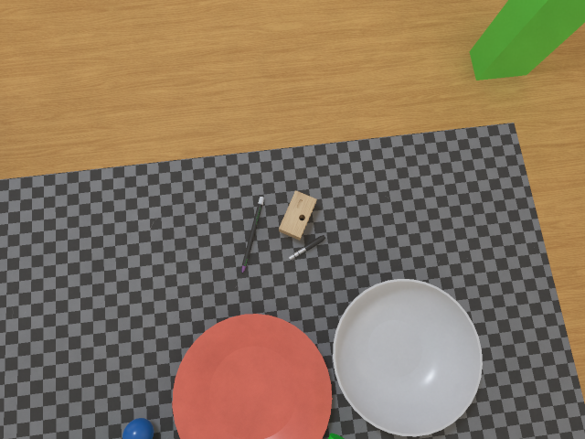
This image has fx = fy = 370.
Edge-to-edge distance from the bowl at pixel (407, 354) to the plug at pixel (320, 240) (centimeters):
10.2
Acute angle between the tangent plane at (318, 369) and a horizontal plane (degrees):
24
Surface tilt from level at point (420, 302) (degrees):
43
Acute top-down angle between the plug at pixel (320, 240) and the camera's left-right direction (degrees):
32
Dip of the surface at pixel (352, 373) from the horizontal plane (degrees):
43
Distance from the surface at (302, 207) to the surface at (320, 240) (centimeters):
5.9
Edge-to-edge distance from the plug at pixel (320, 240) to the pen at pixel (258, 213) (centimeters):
5.9
